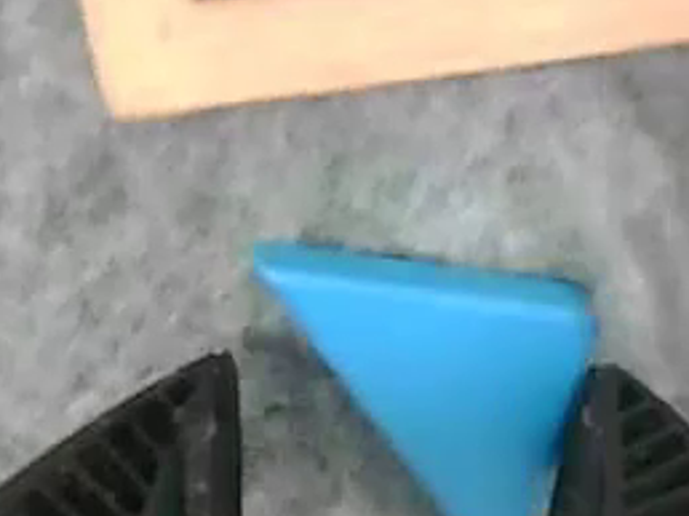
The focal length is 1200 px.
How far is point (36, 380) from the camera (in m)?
0.125
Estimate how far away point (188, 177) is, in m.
0.119
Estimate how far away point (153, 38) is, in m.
0.108
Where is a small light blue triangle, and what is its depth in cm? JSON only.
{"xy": [447, 378], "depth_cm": 11.9}
